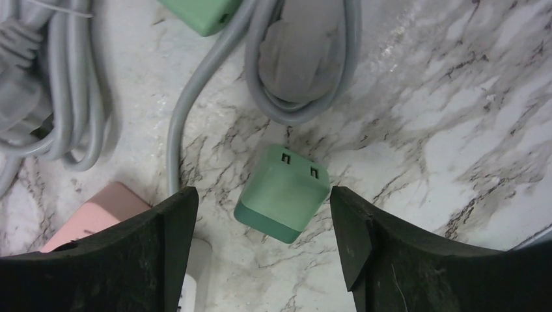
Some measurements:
**Checking: how far is the small teal square plug at (x=286, y=188) from my camera right now, in inches? No need to be exact.**
6 inches

**would the small teal square plug at (x=286, y=188) be more than 1 inch across**
yes

